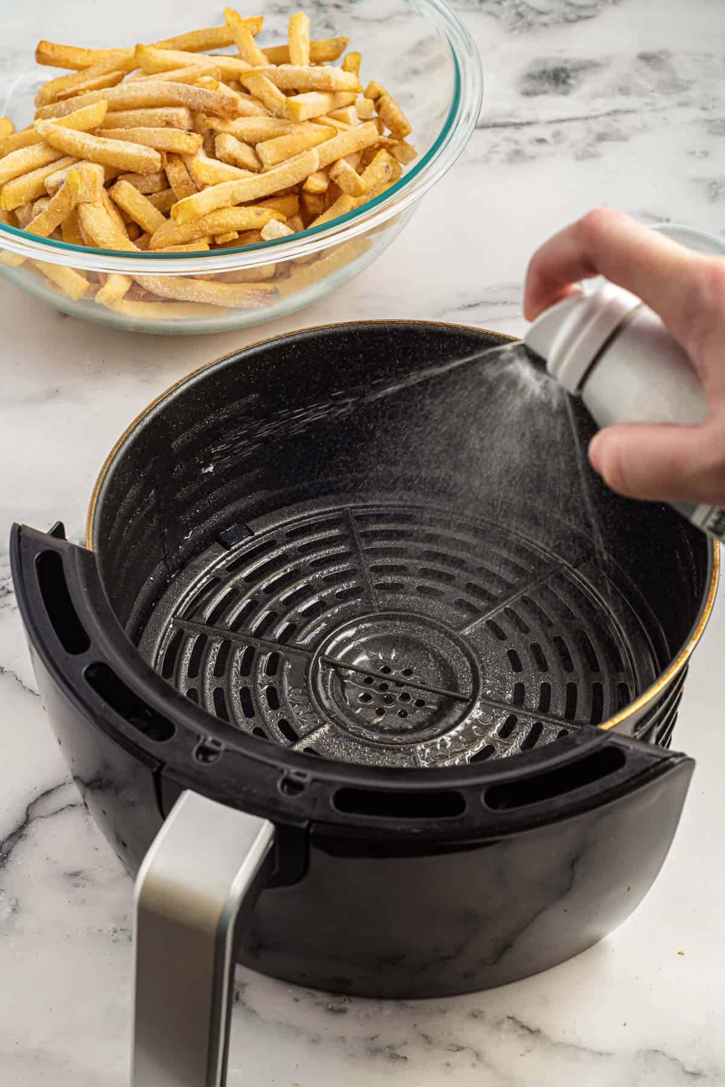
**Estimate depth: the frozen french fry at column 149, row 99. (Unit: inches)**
28

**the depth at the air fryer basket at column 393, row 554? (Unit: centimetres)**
65

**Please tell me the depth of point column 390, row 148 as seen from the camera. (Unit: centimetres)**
73

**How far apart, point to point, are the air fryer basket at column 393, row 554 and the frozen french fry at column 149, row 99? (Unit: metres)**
0.21

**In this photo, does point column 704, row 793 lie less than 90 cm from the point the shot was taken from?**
yes

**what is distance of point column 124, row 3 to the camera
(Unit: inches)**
32

